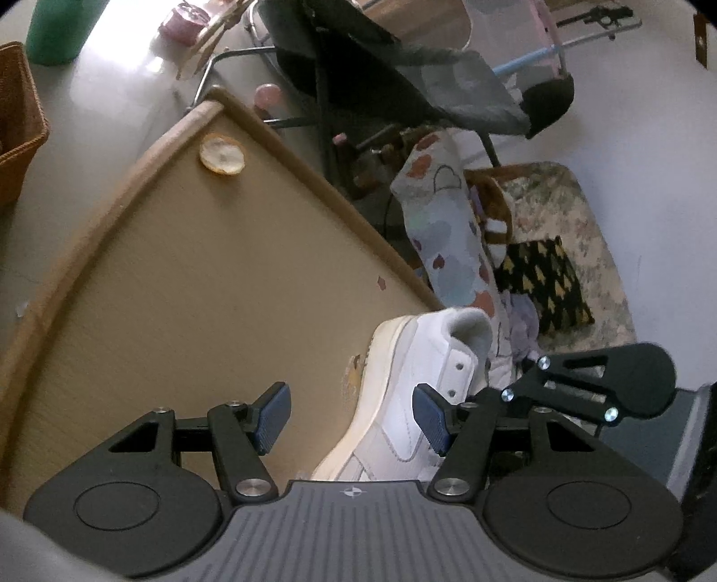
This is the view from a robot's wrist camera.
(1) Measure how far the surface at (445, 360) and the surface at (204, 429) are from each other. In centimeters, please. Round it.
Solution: 16 centimeters.
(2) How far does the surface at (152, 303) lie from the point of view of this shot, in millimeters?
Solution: 130 millimeters.
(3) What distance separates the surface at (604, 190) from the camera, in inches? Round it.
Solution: 47 inches.
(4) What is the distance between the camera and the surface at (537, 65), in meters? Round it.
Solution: 0.98 meters.
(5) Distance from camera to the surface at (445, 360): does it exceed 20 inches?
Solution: No.
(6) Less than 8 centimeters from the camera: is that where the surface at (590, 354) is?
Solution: No.
